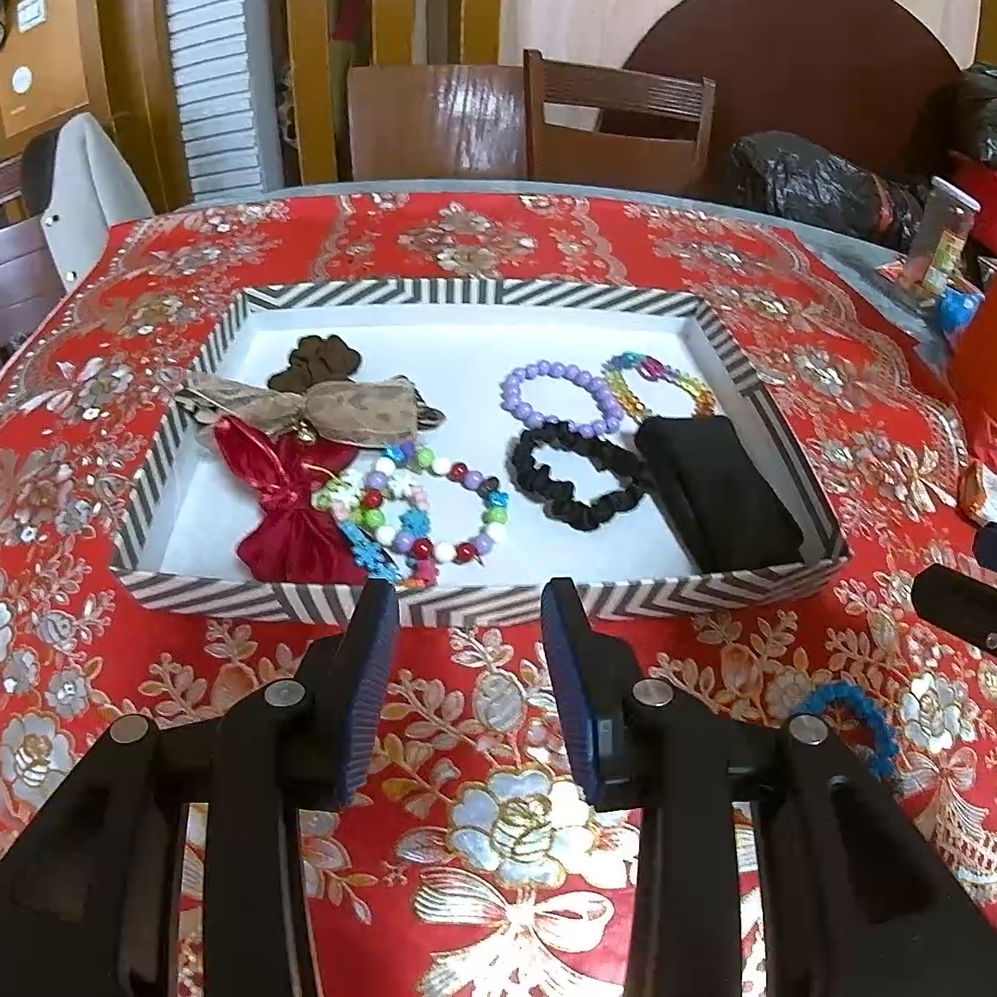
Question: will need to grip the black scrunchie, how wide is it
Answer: The span of the black scrunchie from edge to edge is 69 mm.

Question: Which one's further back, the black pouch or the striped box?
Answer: When the black pouch and the striped box are compared by camera distance, the farther is the black pouch.

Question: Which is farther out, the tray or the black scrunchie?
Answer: Ranking the tray and the black scrunchie by depth, the farther comes out as the tray.

